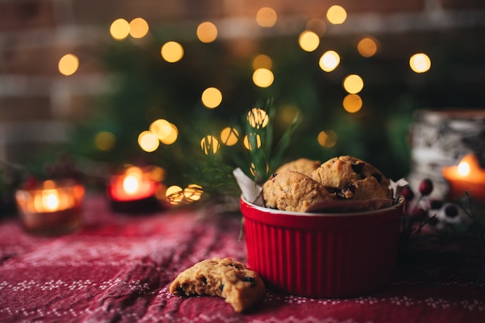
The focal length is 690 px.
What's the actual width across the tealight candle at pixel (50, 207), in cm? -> about 4.9 centimeters
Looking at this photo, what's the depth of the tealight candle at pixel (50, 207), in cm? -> about 53.2 centimeters
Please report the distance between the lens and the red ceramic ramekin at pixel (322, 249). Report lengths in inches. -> about 15.8 inches
